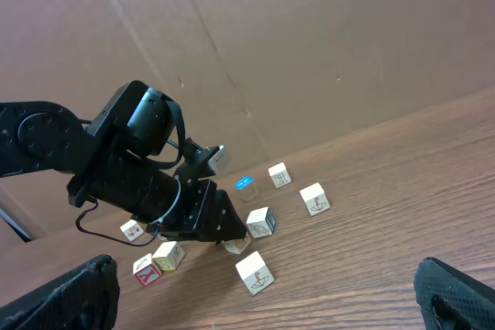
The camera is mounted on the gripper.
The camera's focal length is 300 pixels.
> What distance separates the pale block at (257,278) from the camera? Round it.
approximately 33 cm
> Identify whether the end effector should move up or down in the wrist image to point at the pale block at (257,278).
down
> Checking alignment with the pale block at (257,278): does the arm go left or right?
left
